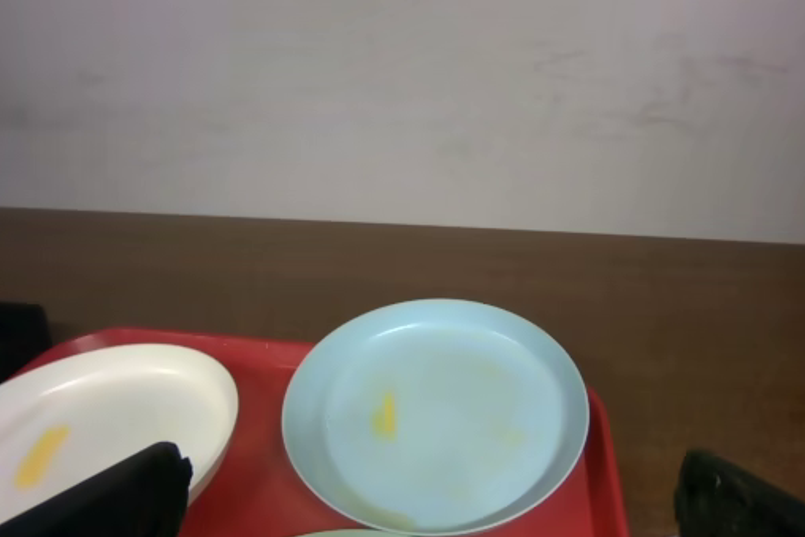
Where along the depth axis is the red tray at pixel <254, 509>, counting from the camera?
The depth of the red tray at pixel <254, 509> is 28.0 centimetres.
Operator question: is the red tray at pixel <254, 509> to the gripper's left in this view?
yes
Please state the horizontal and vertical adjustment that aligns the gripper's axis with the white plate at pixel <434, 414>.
In the gripper frame, pointing the fingers straight at the white plate at pixel <434, 414> calls for a shift of 0.3 centimetres to the right and 14.2 centimetres down.
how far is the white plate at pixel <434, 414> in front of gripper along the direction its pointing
Along where the gripper points, the separation between its tips and the white plate at pixel <434, 414> is 19.4 centimetres.
